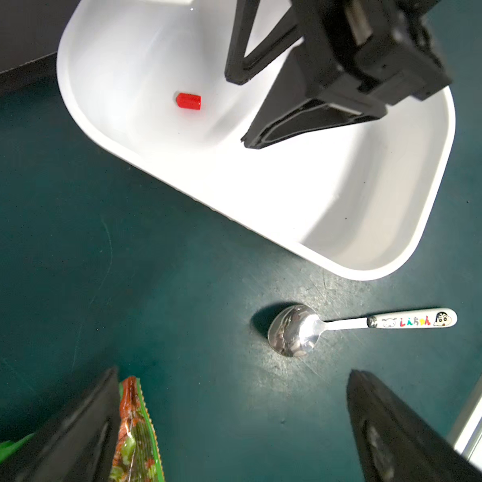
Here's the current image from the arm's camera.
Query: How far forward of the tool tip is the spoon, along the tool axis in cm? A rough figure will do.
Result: 9 centimeters
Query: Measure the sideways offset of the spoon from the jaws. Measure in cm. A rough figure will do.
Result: right 4 centimeters
